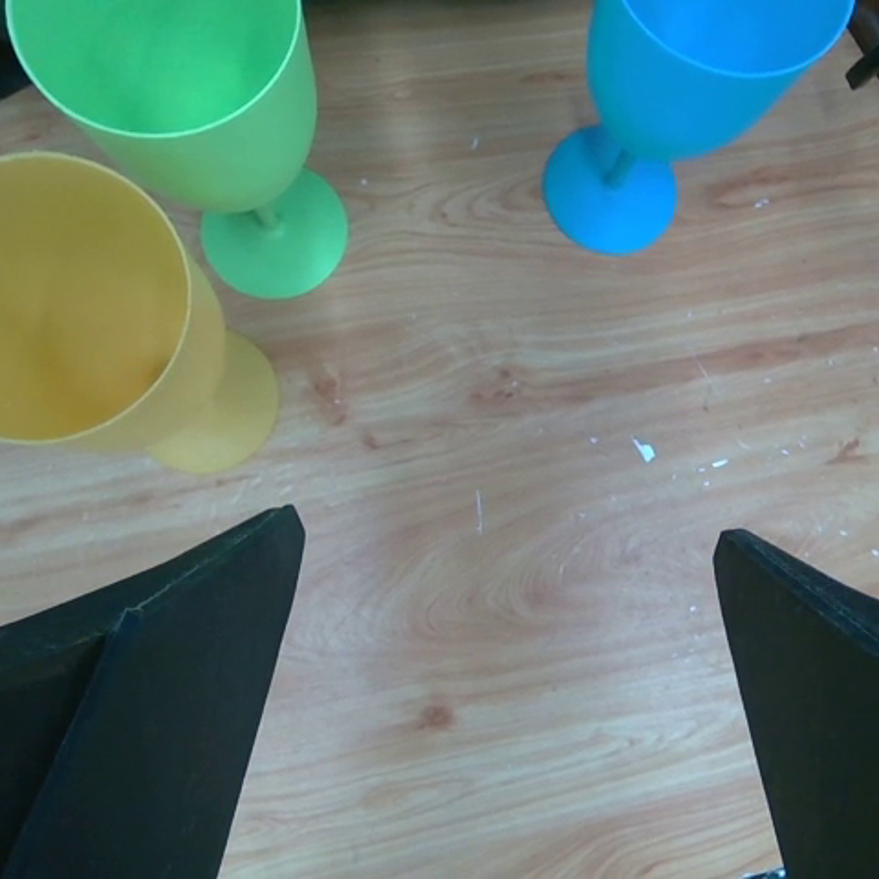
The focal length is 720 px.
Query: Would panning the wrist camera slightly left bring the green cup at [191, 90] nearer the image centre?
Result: yes
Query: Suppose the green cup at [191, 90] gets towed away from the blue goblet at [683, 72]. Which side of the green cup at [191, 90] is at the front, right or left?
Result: left
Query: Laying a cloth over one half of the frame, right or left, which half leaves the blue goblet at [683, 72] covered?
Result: right
